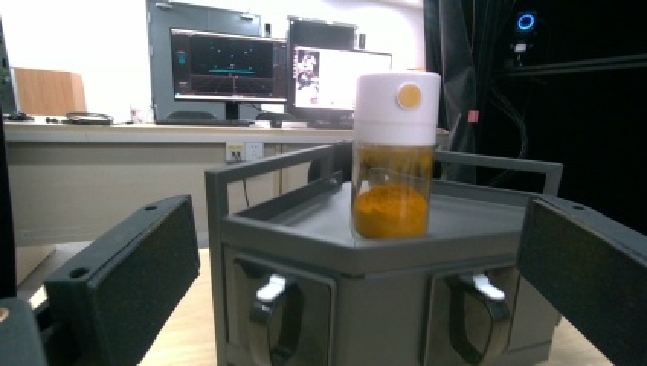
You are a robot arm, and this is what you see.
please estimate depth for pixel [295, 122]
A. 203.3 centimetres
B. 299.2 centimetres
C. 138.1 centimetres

A.

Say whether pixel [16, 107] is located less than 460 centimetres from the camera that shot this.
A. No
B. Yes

B.

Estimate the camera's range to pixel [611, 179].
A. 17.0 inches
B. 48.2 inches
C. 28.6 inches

B.

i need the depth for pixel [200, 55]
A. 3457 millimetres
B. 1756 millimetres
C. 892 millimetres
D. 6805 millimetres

B.

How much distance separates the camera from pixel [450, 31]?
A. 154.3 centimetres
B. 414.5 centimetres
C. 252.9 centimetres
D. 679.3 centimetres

A.

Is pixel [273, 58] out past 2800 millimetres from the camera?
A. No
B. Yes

A.

